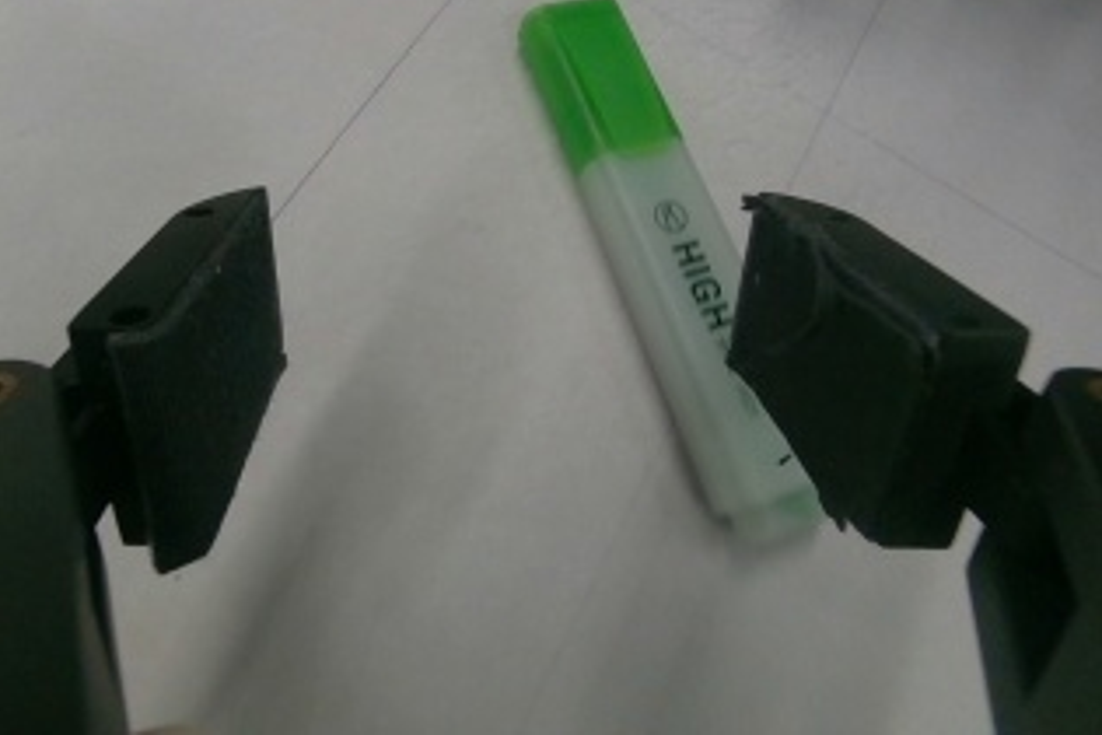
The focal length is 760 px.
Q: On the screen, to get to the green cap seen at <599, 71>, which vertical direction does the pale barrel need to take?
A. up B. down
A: A
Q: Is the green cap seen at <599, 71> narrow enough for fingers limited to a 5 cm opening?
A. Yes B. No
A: A
